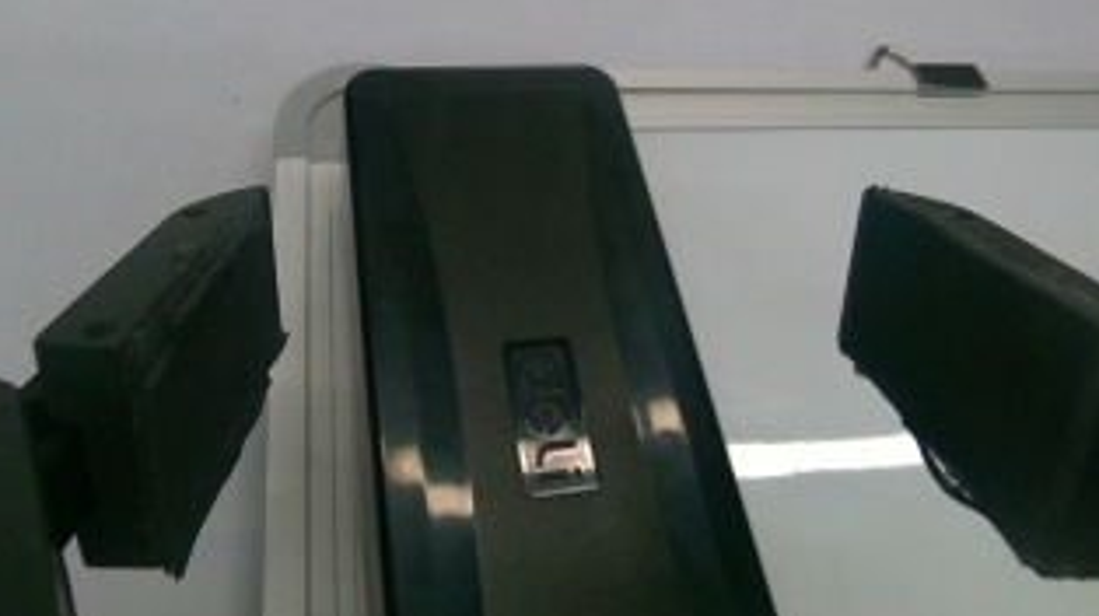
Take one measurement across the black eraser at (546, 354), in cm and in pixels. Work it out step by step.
Actual size ~ 4.8 cm
Opposite edges: (365, 367), (690, 345)
Apparent size = sqrt((690 - 365)**2 + (367 - 345)**2) = 326 px
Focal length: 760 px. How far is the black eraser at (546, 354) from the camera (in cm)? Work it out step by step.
Depth = focal length * actual size / apparent size = 760 * 4.8 / 326 = 11.2 cm
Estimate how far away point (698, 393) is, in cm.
10.9
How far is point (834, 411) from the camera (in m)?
0.145
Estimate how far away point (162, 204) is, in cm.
15.7
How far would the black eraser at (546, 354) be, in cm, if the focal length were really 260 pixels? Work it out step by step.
Depth = focal length * actual size / apparent size = 260 * 4.8 / 326 = 3.8 cm
